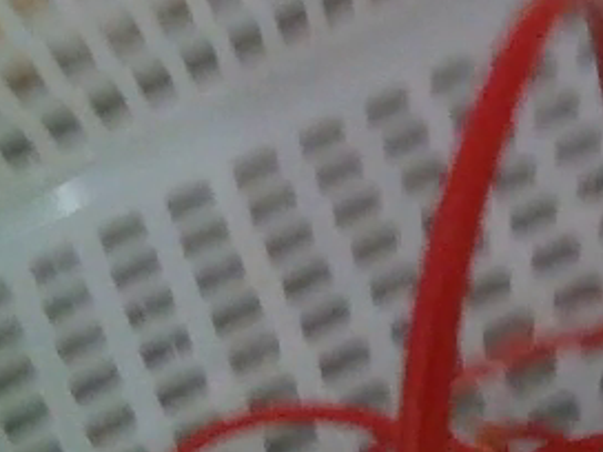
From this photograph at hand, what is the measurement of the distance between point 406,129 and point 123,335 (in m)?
0.073

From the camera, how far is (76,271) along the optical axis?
0.193m

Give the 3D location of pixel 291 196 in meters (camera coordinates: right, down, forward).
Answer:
(-0.002, -0.006, 0.188)

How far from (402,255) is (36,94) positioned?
0.079 m

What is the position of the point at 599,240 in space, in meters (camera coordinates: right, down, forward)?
(0.060, 0.003, 0.169)

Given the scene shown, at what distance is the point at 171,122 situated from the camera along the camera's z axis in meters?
0.194

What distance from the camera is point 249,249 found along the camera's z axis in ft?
0.611

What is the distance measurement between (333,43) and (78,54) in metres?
0.052

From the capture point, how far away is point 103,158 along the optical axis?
0.640 feet

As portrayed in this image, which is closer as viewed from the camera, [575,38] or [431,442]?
[431,442]

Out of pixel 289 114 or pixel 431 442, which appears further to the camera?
pixel 289 114

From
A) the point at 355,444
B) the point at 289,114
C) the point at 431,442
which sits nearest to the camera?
the point at 431,442

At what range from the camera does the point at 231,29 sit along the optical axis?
0.605 feet

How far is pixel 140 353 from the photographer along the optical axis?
0.603 feet

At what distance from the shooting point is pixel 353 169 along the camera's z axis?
18.7 centimetres

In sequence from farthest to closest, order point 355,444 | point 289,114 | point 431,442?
point 289,114 → point 355,444 → point 431,442

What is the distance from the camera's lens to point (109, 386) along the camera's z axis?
0.183 m

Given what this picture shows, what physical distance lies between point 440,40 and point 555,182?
0.138 ft

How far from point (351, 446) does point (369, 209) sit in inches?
1.93

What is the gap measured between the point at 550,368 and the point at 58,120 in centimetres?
11.2

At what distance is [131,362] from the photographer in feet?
0.603

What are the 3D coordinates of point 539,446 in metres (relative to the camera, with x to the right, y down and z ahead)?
(0.045, 0.042, 0.157)
